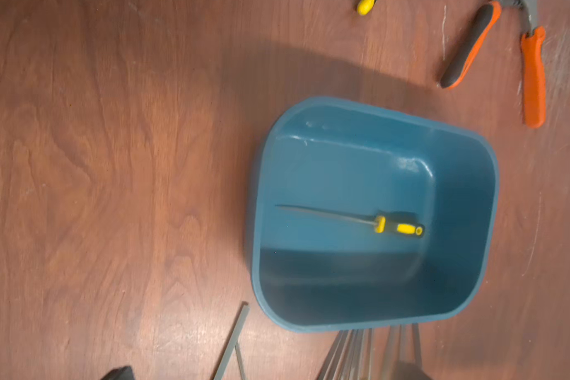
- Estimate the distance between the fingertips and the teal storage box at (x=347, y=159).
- 229 mm
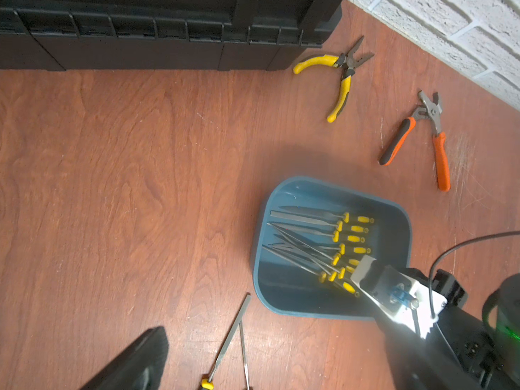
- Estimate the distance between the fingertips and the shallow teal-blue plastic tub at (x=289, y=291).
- 265 mm
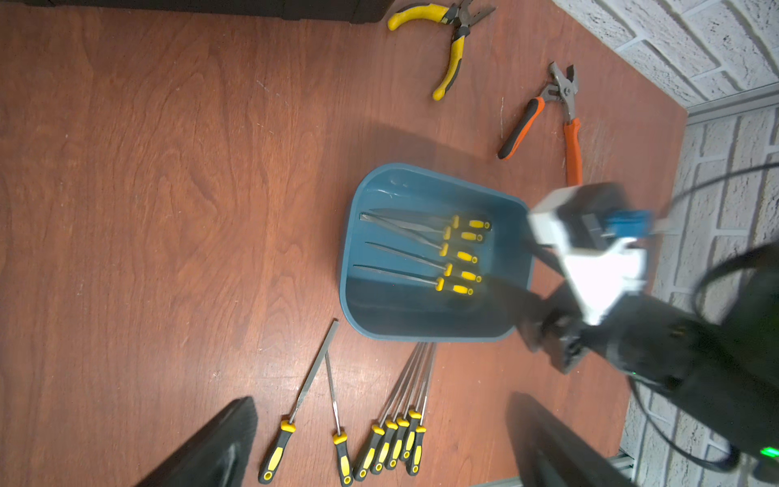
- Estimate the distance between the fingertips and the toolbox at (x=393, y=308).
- 248 mm
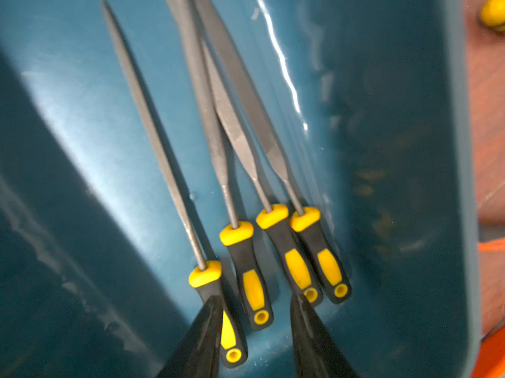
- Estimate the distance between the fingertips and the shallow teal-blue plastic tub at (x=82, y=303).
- 89 mm
